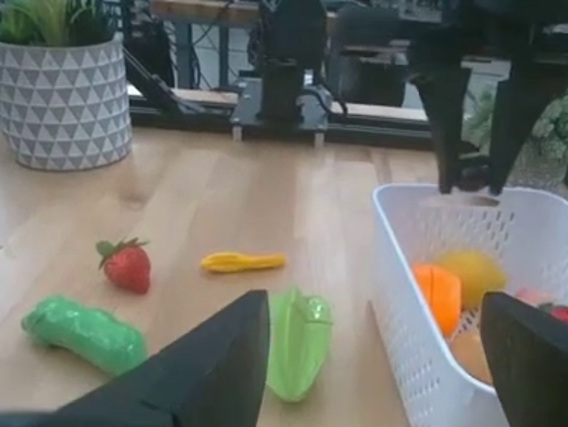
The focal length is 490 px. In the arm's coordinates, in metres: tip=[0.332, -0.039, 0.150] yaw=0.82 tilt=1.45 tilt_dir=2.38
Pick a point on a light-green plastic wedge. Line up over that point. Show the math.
Light-green plastic wedge: pixel (300, 340)
Going straight down, the gripper lands: below the image
Offset right in the image ≈ -0.009 m
Offset up in the image ≈ 0.139 m
Image right, in the arm's axes = (cos(yaw), sin(yaw)) = (cos(0.82), sin(0.82)) = (0.682, 0.731)
Image up, in the arm's axes = (-sin(yaw), cos(yaw)) = (-0.731, 0.682)
Move = offset right × image right + offset up × image up = -0.009 × (0.682, 0.731) + 0.139 × (-0.731, 0.682) = (-0.108, 0.088) m
Target = tip + move = (0.332, -0.039) + (-0.108, 0.088) = (0.224, 0.049) m
Length of the move = √((-0.108)² + 0.088²) = 0.139 m
Lined up before moving (within 0.02 m)? 0.139 ≥ 0.02, so no
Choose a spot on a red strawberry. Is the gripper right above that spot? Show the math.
Red strawberry: pixel (127, 264)
Going straight down, the gripper lands: below the image
Offset right in the image ≈ -0.136 m
Offset up in the image ≈ 0.212 m
Image right, in the arm's axes = (cos(yaw), sin(yaw)) = (cos(0.82), sin(0.82)) = (0.682, 0.731)
Image up, in the arm's axes = (-sin(yaw), cos(yaw)) = (-0.731, 0.682)
Move = offset right × image right + offset up × image up = -0.136 × (0.682, 0.731) + 0.212 × (-0.731, 0.682) = (-0.248, 0.045) m
Target = tip + move = (0.332, -0.039) + (-0.248, 0.045) = (0.084, 0.006) m
Length of the move = √((-0.248)² + 0.045²) = 0.252 m
Lined up (within 0.02 m)? 0.252 ≥ 0.02, so no
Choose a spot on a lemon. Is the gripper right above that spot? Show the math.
Lemon: pixel (478, 270)
Going straight down, the gripper lands: below the image
Offset right in the image ≈ 0.114 m
Offset up in the image ≈ 0.212 m
Image right, in the arm's axes = (cos(yaw), sin(yaw)) = (cos(0.82), sin(0.82)) = (0.682, 0.731)
Image up, in the arm's axes = (-sin(yaw), cos(yaw)) = (-0.731, 0.682)
Move = offset right × image right + offset up × image up = 0.114 × (0.682, 0.731) + 0.212 × (-0.731, 0.682) = (-0.077, 0.228) m
Target = tip + move = (0.332, -0.039) + (-0.077, 0.228) = (0.255, 0.189) m
Length of the move = √((-0.077)² + 0.228²) = 0.241 m
Lined up (within 0.02 m)? 0.241 ≥ 0.02, so no
